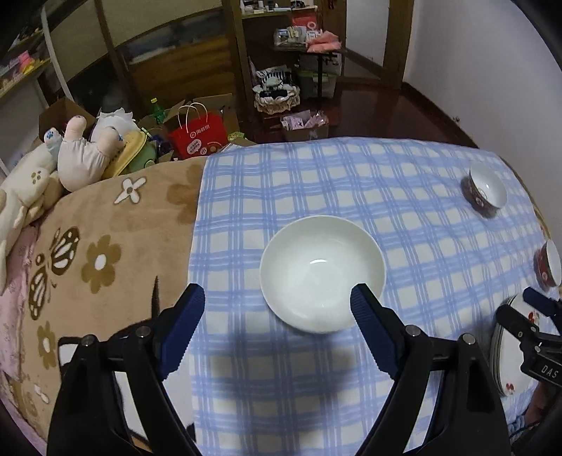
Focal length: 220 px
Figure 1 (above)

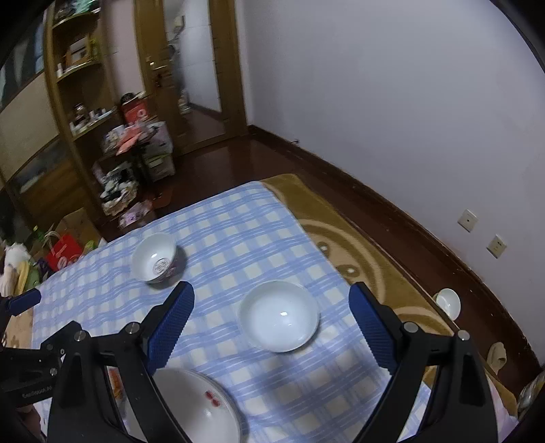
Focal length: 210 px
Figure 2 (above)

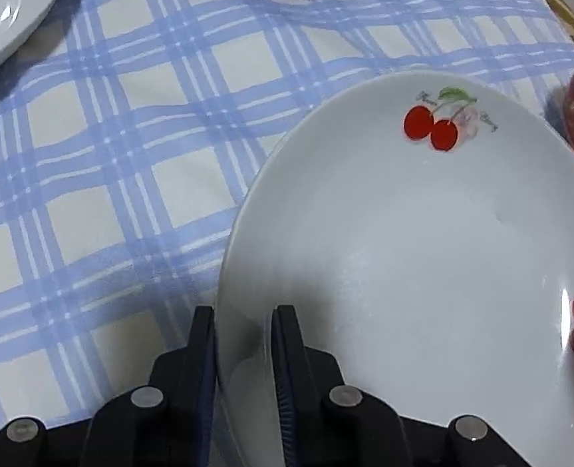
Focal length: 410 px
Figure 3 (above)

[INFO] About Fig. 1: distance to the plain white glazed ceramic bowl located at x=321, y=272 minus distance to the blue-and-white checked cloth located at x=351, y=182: -7.2 cm
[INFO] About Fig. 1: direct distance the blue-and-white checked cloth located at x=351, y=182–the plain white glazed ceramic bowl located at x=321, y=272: 16.7 cm
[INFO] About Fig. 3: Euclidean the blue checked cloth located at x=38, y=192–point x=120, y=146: 4.3 cm
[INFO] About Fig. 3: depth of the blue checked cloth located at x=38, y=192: 15.5 cm
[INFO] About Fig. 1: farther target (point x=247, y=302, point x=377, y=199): Point x=377, y=199
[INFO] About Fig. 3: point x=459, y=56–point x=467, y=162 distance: 12.0 cm
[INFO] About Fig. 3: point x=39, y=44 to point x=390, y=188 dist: 19.3 cm
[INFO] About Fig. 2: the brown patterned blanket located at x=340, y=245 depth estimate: 42.7 cm
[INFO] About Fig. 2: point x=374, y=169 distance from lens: 105.3 cm
